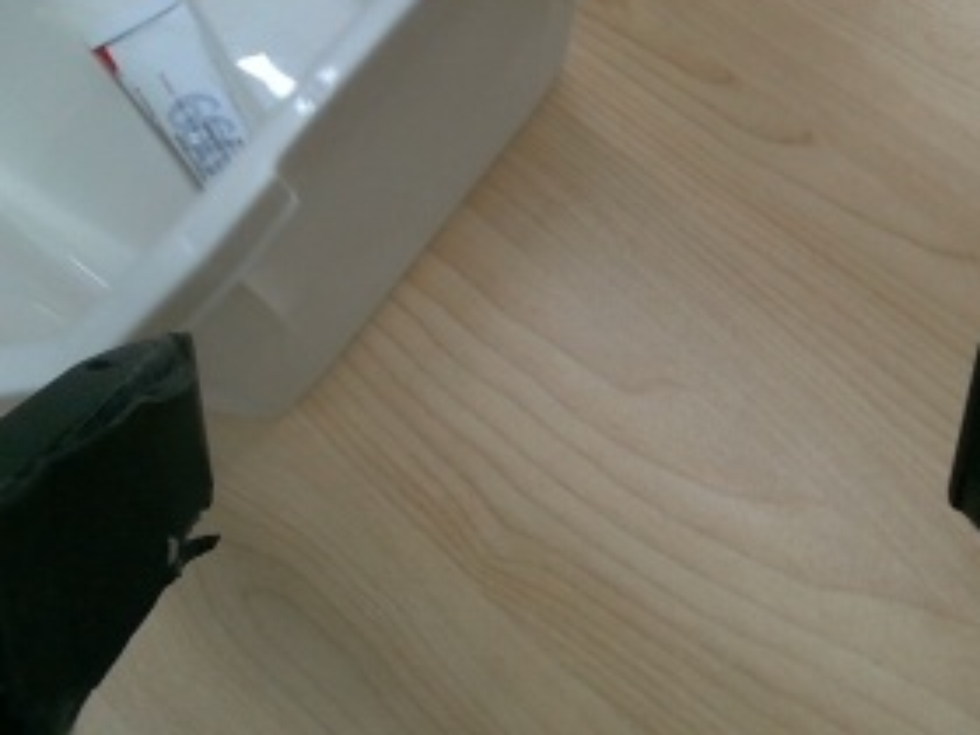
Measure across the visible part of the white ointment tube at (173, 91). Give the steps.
True size: about 2.8 cm
Edge pixels: (143, 115), (212, 60)
Size in the image = sqrt((212 - 143)^2 + (115 - 60)^2) = 88 px
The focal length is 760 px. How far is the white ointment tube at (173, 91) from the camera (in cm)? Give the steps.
Depth = focal length * true size / size in the image = 760 * 2.8 / 88 = 24.2 cm
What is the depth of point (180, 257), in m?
0.106
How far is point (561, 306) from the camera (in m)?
0.236
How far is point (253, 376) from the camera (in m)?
0.185
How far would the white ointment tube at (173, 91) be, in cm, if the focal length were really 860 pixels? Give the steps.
Depth = focal length * true size / size in the image = 860 * 2.8 / 88 = 27.4 cm
